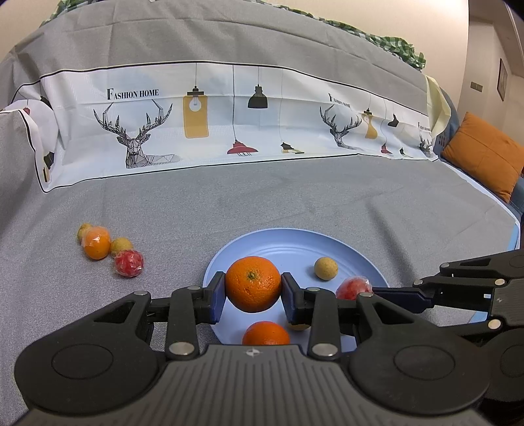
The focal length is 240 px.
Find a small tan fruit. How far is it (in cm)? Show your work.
Pixel: (326, 268)
Edge pixels: (313, 269), (338, 269)
Size in the image = 338 - 313 = 25 px
Real size ≈ 2.9 cm
Depth = focal length * real size / size in the image = 240 * 2.9 / 25 = 27.8 cm
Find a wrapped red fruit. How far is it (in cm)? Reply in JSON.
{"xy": [129, 263], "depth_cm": 22.6}
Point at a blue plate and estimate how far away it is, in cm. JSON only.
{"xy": [349, 259], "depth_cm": 28.7}
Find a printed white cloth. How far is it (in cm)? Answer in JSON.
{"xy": [229, 115], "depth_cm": 58.9}
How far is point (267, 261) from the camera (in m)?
0.153
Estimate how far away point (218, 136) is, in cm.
59.0
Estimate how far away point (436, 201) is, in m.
0.528
